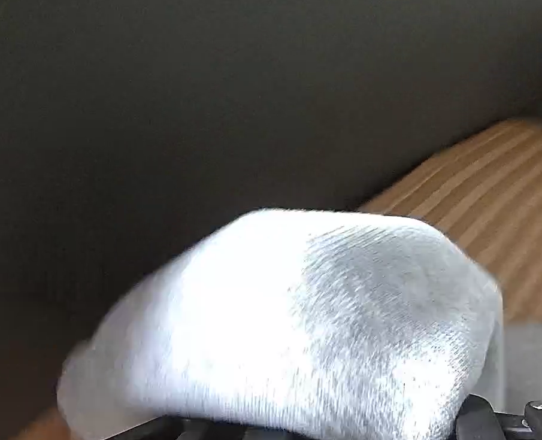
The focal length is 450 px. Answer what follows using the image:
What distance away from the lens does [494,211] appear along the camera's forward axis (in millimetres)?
275

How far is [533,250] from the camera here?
266 mm

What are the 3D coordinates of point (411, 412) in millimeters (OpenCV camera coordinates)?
(27, 38, 78)

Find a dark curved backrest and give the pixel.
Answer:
(175, 41)

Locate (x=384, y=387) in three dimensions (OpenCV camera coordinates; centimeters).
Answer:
(2.2, 3.3, 8.1)

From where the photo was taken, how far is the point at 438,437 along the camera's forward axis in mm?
77

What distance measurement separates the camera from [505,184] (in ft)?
0.96

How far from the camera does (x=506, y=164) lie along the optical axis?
0.31 m

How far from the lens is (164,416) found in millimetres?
91

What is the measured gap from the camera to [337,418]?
0.08 m

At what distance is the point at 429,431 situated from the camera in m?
0.08
